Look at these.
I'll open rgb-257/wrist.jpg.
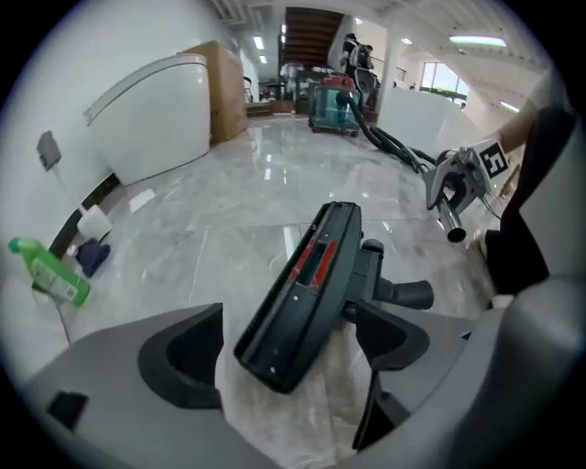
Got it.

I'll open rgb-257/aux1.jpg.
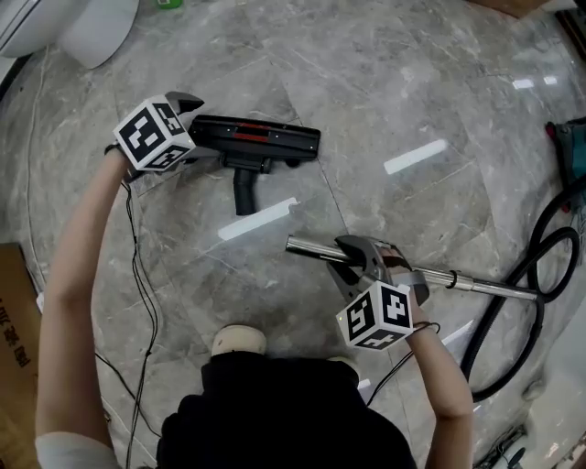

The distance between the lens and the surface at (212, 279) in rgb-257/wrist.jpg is 18cm.
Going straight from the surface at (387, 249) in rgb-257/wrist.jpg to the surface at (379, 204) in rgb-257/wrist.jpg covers 13cm.
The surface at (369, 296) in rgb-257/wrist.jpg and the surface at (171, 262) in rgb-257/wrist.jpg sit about 30cm from each other.
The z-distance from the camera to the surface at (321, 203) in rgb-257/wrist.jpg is 29cm.
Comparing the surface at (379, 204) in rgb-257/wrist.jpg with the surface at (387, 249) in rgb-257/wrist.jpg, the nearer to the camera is the surface at (387, 249) in rgb-257/wrist.jpg.
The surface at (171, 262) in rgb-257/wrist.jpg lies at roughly 20cm from the camera.
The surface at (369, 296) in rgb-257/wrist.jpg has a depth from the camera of 12cm.
